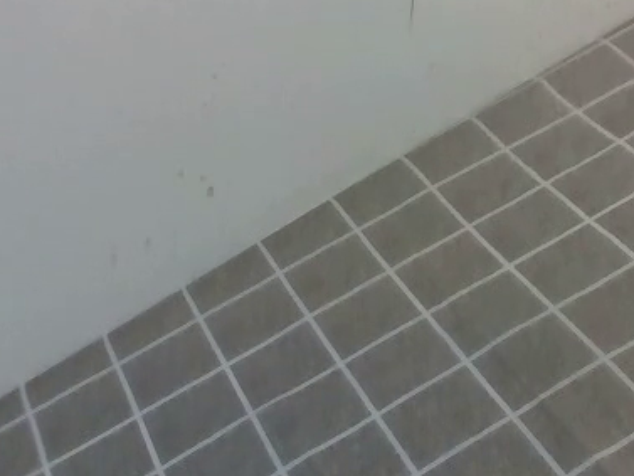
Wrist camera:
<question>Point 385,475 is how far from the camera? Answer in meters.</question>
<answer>0.448 metres</answer>
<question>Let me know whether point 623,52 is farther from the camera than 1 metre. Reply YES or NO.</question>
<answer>NO</answer>
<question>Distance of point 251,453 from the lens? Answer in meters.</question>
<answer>0.482 metres</answer>
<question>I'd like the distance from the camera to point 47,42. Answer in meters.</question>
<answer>0.477 metres</answer>
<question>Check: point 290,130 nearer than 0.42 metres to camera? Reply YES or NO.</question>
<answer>NO</answer>
